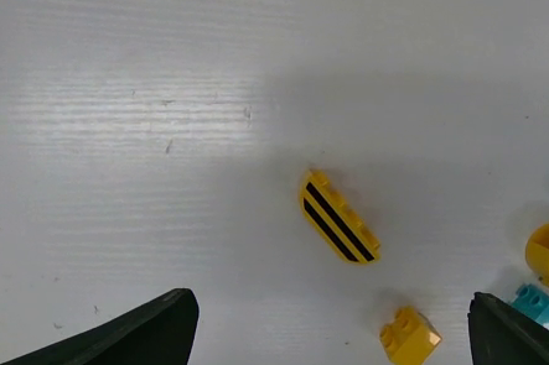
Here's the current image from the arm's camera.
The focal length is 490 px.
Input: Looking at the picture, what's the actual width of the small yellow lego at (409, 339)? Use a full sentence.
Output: The breadth of the small yellow lego at (409, 339) is about 34 mm.
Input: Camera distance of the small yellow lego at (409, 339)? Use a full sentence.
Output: The small yellow lego at (409, 339) is at a depth of 301 mm.
